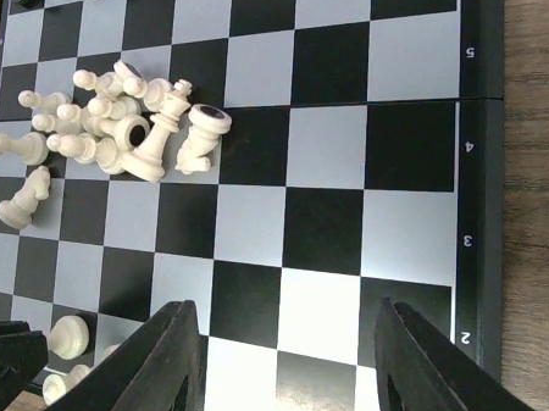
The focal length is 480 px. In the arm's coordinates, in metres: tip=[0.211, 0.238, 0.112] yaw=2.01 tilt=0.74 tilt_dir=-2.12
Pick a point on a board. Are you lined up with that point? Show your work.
Board: at (349, 56)
Spot straight below the gripper: (390, 290)
Offset right in the picture ≈ -0.012 m
Offset up in the picture ≈ 0.087 m
Picture right, in the arm's axes = (cos(yaw), sin(yaw)) = (cos(2.01), sin(2.01)) = (-0.425, 0.905)
Picture up, in the arm's axes = (-sin(yaw), cos(yaw)) = (-0.905, -0.425)
Move = offset right · picture right + offset up · picture up = -0.012 · (-0.425, 0.905) + 0.087 · (-0.905, -0.425) = (-0.074, -0.048) m
Target = tip + move = (0.211, 0.238) + (-0.074, -0.048) = (0.137, 0.190) m
Distance to move = √((-0.074)² + (-0.048)²) = 0.088 m
Lined up (within 0.02 m)? 0.088 ≥ 0.02, so no
